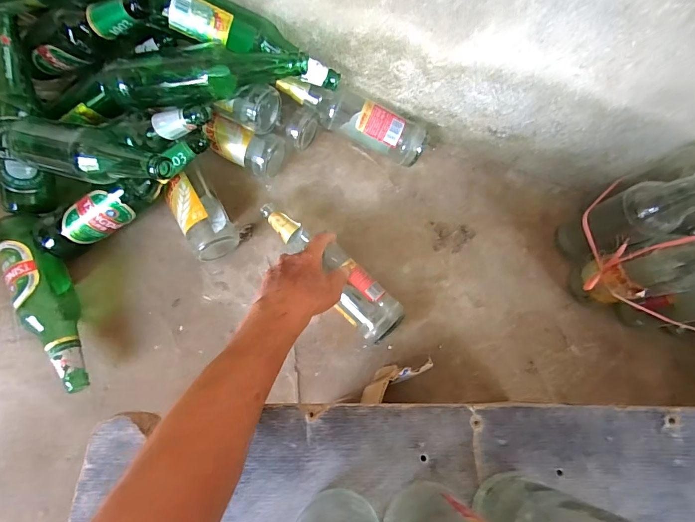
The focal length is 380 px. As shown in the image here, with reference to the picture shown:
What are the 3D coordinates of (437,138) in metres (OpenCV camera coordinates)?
(0.155, -0.212, 0.653)

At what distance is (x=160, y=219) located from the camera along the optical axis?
599mm

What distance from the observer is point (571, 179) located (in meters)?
0.647

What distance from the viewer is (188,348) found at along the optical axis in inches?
21.68

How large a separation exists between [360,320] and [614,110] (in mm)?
441

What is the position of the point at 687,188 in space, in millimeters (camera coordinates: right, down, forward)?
(419, -90, 465)

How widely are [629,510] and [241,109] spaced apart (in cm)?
61.8

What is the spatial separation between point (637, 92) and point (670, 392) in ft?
1.438

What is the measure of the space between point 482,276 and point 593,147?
0.831 feet

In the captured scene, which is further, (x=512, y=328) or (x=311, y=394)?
(x=512, y=328)

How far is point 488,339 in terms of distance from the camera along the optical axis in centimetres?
58.2

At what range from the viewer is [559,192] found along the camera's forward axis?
0.665 m

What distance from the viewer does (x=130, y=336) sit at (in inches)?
21.84

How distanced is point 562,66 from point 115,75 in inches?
22.47

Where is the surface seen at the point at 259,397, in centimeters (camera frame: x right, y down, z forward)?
(-6.5, 10.2, 28.1)

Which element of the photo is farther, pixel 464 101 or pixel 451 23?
pixel 464 101

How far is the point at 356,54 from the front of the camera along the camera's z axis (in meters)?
0.542

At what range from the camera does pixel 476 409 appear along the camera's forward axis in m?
0.334

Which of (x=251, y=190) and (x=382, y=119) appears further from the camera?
(x=251, y=190)

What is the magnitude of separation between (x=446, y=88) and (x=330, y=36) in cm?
18.0

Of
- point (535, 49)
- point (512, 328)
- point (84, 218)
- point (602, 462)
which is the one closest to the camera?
point (602, 462)

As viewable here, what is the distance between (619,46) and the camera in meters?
0.425

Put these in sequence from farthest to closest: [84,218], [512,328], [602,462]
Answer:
1. [512,328]
2. [84,218]
3. [602,462]
